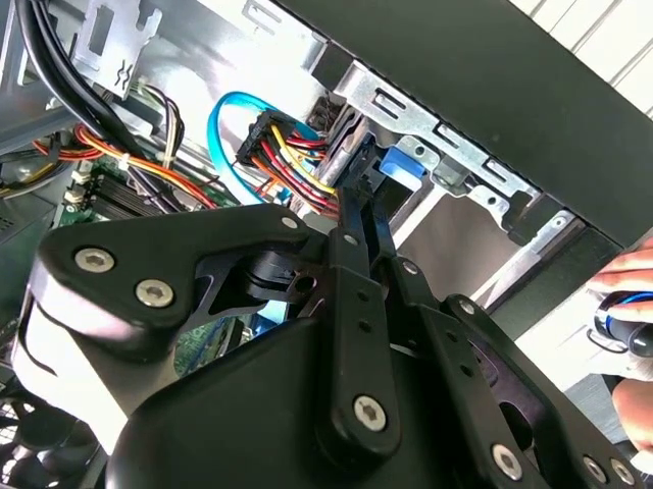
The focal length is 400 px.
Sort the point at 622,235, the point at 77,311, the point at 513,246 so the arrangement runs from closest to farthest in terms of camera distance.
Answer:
1. the point at 77,311
2. the point at 622,235
3. the point at 513,246

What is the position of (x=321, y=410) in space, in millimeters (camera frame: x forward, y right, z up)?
(67, -1, -28)

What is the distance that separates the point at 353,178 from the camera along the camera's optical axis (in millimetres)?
166

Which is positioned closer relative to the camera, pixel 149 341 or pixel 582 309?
pixel 149 341

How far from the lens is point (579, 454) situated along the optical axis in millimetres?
80

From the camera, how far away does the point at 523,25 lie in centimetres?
11.5

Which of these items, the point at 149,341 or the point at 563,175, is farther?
the point at 563,175

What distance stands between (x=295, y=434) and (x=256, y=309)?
0.06 metres

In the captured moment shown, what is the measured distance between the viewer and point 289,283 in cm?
11.4

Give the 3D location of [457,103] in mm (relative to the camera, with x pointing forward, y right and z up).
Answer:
(126, 41, 44)

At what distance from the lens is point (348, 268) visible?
106 mm

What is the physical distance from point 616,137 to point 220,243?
12.8 cm

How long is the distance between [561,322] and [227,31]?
0.39 m

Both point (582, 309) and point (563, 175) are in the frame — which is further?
point (582, 309)

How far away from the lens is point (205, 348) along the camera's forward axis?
394mm

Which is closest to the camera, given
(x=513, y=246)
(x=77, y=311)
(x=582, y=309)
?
(x=77, y=311)

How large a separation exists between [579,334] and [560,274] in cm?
29.3

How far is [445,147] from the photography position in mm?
139

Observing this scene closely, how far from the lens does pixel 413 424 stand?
0.247ft

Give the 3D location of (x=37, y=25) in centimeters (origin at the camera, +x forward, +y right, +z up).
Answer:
(16.1, -11.6, 8.7)

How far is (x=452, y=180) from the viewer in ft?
0.52

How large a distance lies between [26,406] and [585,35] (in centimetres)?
51.3

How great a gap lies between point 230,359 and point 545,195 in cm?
12.6
